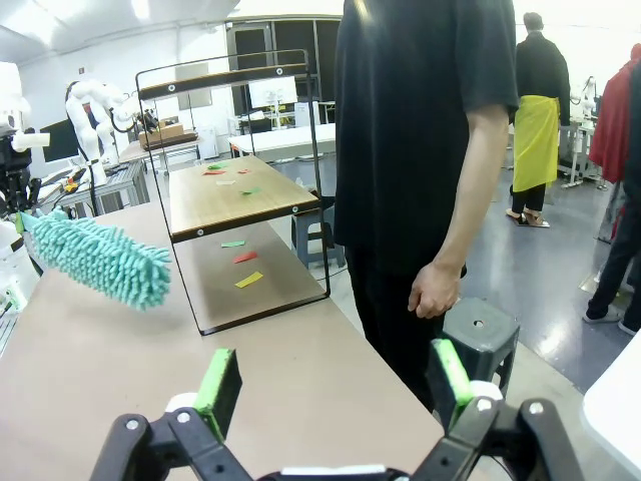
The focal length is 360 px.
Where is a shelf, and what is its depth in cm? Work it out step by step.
Position in the image: (235, 195)
Endpoints: (169, 208), (288, 179)
Apparent span = sqrt((288 - 169)**2 + (208 - 179)**2) = 122 px
Physical span ~ 20.2 cm
Depth = focal length * physical span / apparent span = 360 * 20.2 / 122 = 59.6 cm
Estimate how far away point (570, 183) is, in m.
3.827
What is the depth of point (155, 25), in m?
4.894
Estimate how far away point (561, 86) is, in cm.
214.0
